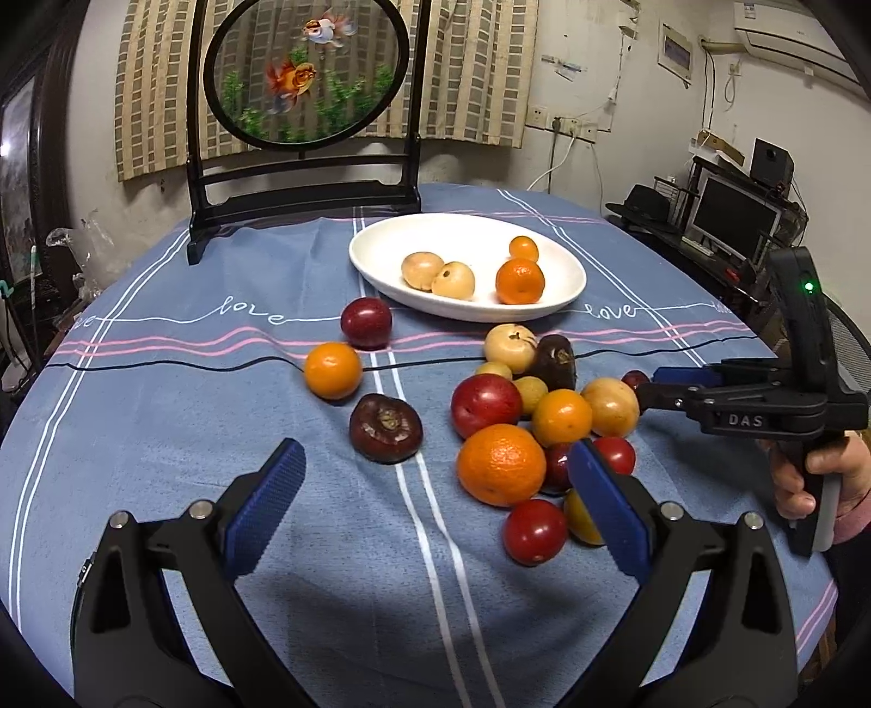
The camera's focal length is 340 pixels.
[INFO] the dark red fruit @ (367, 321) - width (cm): 3.9
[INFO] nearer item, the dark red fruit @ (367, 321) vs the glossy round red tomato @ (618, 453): glossy round red tomato
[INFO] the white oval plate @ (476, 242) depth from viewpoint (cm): 42.7
